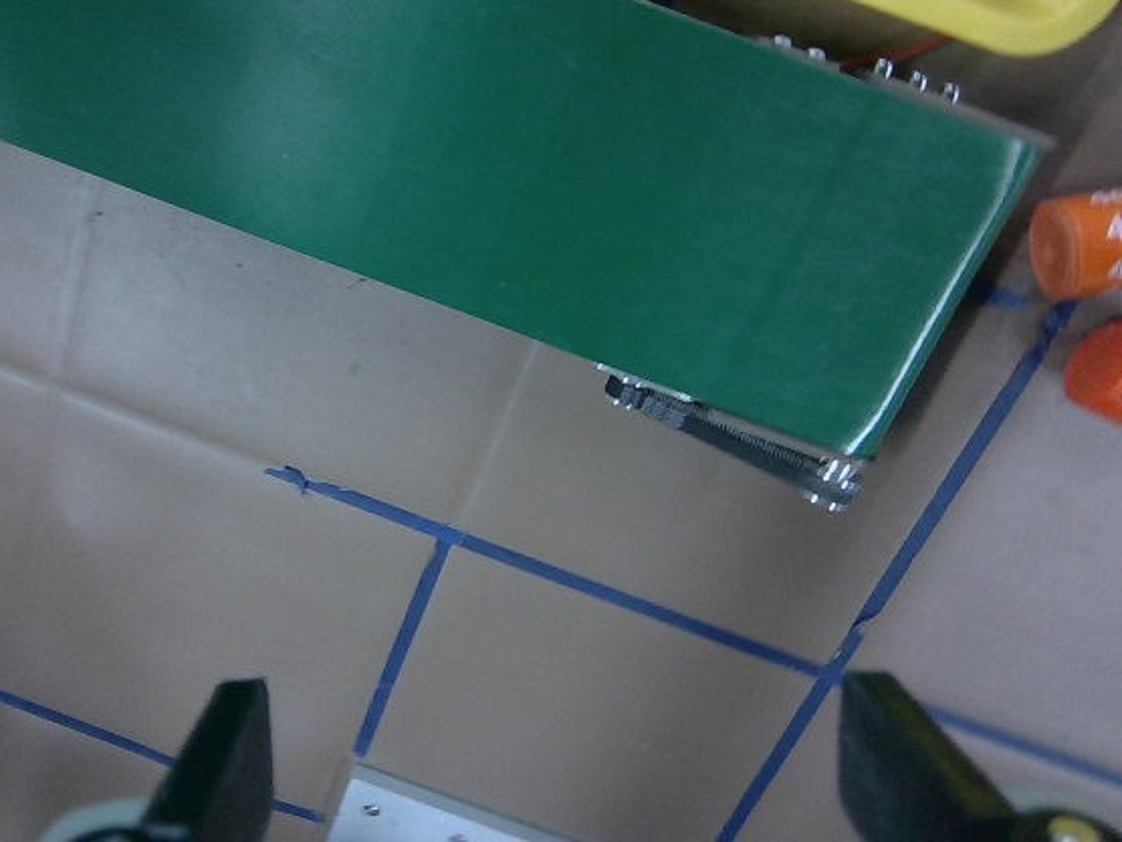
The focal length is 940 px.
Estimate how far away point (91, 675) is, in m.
0.621
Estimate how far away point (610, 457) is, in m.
0.516
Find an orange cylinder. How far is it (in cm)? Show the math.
Pixel: (1074, 237)
Edge pixels: (1073, 195), (1084, 296)
Size in pixels = sqrt((1084 - 1073)^2 + (296 - 195)^2) = 102 px
Physical size ≈ 4.5 cm
Distance from the camera = focal length * physical size / size in pixels = 940 * 4.5 / 102 = 41.5 cm
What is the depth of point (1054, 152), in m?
0.432
